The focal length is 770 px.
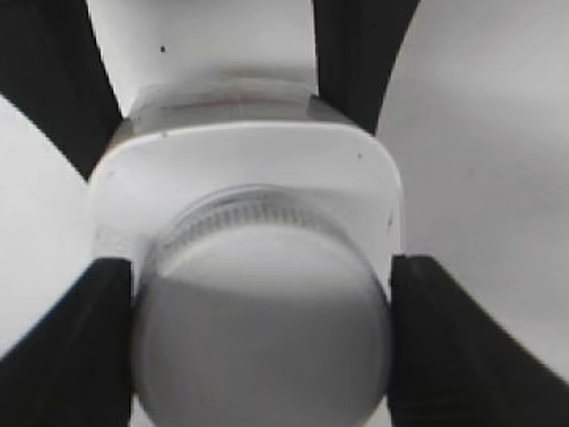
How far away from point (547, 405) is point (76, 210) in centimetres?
18.0

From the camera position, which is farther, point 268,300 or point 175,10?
point 175,10

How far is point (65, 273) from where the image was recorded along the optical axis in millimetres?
239

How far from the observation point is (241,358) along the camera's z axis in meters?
0.110

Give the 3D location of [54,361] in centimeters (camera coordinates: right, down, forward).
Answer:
(-2.6, 1.7, 8.8)

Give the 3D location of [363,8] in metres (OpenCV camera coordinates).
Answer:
(0.015, -0.038, 0.142)

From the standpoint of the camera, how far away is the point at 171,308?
0.108 metres

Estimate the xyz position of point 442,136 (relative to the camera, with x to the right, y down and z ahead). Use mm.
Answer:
(49, -24, 240)

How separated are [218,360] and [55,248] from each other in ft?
0.464

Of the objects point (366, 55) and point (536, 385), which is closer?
point (536, 385)

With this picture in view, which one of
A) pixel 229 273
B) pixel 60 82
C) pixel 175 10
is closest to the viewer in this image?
pixel 229 273

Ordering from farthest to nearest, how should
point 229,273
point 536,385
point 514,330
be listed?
point 514,330 → point 229,273 → point 536,385

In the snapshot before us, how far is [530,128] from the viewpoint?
0.242 m

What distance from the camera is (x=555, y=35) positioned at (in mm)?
237

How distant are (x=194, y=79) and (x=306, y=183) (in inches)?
4.33

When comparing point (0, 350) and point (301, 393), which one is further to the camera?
point (0, 350)

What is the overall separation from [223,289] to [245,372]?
0.041 feet

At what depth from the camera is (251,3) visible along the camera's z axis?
0.230m

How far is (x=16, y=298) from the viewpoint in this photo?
0.239 meters

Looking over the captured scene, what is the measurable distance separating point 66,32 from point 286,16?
11.0 cm

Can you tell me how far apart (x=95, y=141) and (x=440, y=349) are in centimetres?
8.4

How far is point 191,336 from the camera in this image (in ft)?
0.357

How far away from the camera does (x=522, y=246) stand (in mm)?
249
